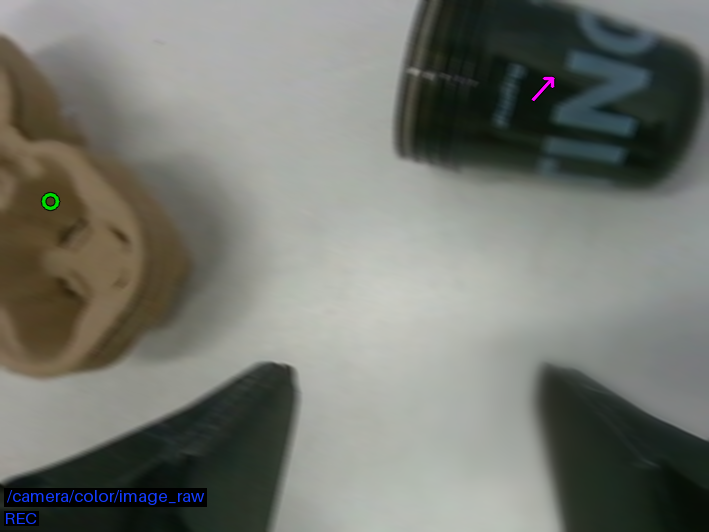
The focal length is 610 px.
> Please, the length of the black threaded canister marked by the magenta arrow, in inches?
roughly 5.0 inches
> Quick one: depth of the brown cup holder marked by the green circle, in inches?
roughly 12.7 inches
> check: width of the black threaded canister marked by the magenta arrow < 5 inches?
yes
